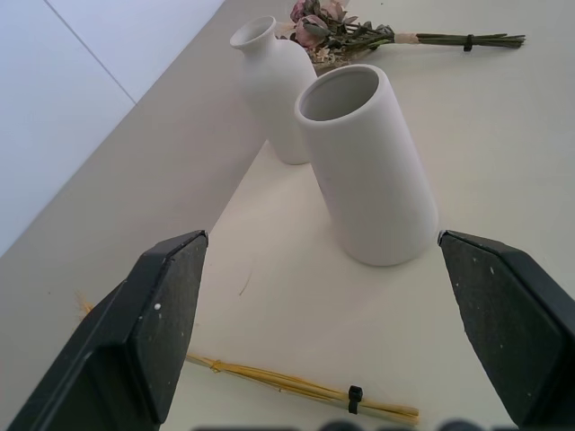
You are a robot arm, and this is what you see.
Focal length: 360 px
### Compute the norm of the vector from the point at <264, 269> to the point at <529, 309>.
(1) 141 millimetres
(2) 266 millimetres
(2) 266 millimetres

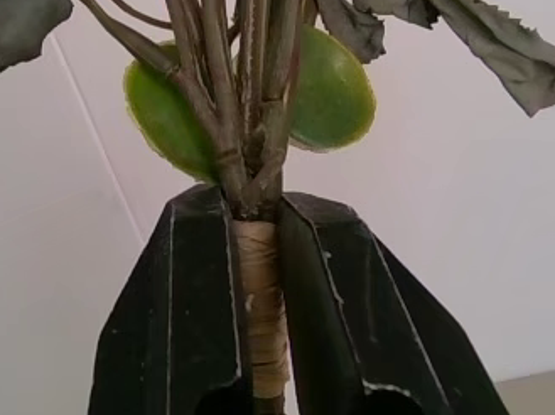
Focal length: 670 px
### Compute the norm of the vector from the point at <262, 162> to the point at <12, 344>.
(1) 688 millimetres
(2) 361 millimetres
(1) 688 millimetres

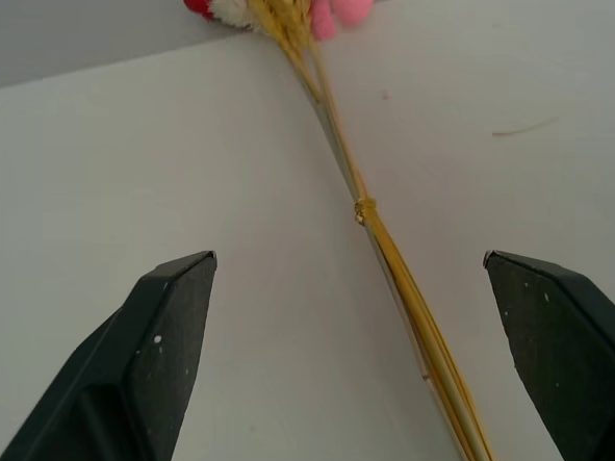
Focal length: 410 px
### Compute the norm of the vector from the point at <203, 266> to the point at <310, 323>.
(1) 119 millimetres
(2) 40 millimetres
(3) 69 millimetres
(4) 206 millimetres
(3) 69 millimetres

